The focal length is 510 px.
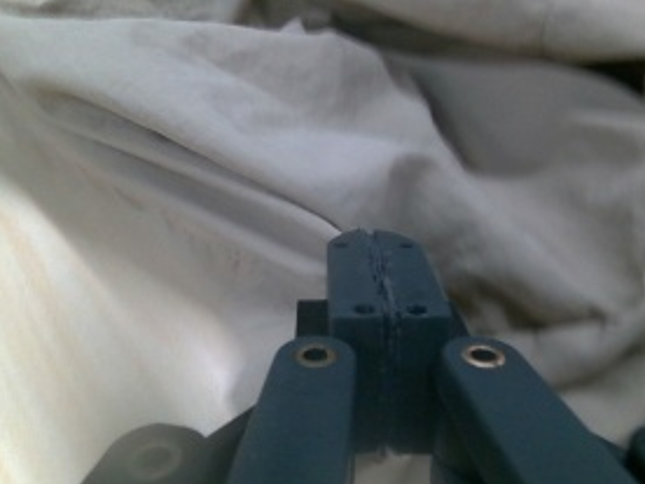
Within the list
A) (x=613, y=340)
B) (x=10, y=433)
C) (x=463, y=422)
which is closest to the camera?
(x=463, y=422)

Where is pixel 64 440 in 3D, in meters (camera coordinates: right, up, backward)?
(-0.075, -0.057, -0.146)

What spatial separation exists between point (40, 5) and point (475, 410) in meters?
0.210

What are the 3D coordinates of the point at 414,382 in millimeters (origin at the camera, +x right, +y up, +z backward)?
(15, -22, -80)

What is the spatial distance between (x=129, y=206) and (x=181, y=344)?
58 mm

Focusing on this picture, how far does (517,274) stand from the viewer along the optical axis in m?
0.127

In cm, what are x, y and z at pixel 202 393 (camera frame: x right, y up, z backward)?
(-3.3, -4.2, -14.1)

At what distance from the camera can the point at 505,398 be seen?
0.063 m

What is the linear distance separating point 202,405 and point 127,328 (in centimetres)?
4.4

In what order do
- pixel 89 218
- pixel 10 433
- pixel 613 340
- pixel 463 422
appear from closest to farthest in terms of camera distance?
1. pixel 463 422
2. pixel 613 340
3. pixel 10 433
4. pixel 89 218

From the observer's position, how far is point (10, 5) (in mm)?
192

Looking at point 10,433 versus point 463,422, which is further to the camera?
point 10,433

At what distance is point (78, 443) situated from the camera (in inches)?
5.69

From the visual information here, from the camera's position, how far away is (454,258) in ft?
0.441

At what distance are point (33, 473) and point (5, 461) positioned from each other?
11mm

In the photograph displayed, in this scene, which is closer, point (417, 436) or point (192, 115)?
point (417, 436)

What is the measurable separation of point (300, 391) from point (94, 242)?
0.476 feet

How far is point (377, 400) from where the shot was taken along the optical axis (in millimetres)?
81

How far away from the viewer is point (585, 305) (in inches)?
4.70

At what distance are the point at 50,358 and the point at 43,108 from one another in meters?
0.085

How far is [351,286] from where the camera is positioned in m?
0.088

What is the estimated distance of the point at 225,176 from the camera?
0.149m

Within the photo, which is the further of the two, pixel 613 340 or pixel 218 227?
pixel 218 227
